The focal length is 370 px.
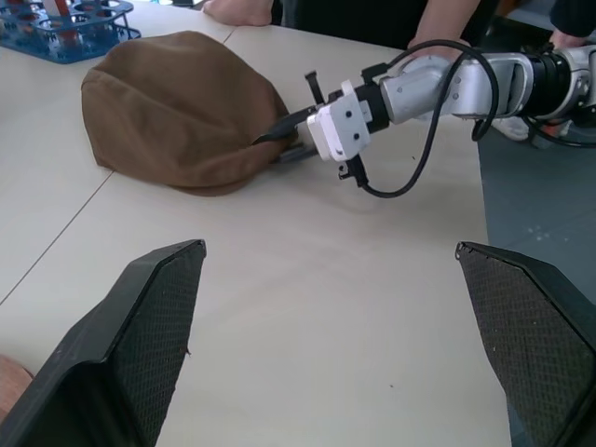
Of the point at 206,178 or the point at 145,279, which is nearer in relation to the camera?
the point at 145,279

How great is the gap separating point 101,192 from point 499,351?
14.99 inches

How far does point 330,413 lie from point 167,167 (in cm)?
26.5

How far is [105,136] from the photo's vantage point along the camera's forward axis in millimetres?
375

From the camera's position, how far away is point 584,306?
64 millimetres

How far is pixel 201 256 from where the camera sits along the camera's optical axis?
0.330 feet

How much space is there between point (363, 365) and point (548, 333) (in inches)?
8.54

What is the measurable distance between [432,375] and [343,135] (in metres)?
0.196

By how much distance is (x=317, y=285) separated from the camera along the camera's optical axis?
31.3cm

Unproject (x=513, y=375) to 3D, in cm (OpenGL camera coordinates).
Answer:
(4.6, -3.2, -7.7)

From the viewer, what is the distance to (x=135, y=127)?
1.177 feet

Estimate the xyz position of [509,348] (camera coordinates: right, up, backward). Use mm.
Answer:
(46, -27, -78)

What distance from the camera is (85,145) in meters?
0.414

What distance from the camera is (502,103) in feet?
1.080

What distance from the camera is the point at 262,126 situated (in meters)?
0.418

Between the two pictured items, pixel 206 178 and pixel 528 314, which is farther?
pixel 206 178

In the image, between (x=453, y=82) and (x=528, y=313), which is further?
(x=453, y=82)

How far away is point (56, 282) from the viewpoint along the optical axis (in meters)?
0.297

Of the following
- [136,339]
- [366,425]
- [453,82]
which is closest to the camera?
[136,339]

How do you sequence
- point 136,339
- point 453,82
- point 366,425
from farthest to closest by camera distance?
point 453,82 → point 366,425 → point 136,339

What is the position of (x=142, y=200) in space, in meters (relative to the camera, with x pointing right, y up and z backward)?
(-0.155, 0.024, -0.364)

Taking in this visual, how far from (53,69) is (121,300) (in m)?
0.604

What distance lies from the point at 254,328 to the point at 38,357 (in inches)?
6.07
